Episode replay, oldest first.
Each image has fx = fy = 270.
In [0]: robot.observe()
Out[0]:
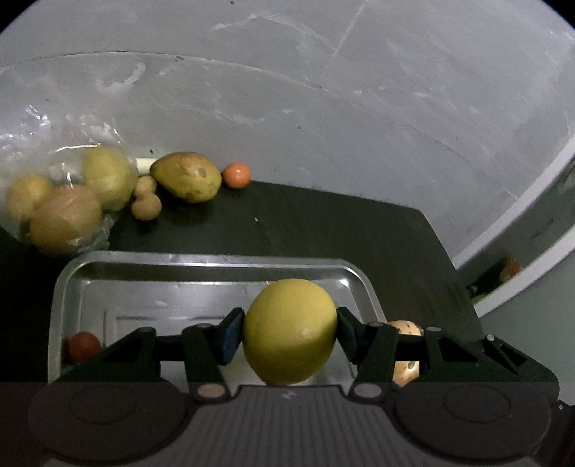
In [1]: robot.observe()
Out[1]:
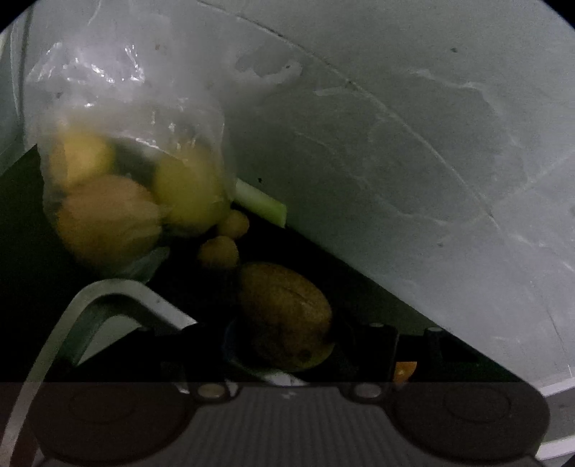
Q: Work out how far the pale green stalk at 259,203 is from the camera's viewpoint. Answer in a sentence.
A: The camera is 17.5 cm from the pale green stalk at 259,203.
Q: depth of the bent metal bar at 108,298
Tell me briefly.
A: Maybe 12.1 cm.
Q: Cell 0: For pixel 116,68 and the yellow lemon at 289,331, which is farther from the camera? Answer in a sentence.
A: Pixel 116,68, it's more distant.
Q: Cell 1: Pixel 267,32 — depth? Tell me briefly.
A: Estimated at 12.5 cm.
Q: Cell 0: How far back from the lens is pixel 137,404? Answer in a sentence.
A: Its depth is about 5.0 cm.
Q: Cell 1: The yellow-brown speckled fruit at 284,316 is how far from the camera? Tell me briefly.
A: 13.0 cm.
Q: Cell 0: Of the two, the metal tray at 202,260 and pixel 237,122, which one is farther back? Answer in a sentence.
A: Pixel 237,122 lies farther out.
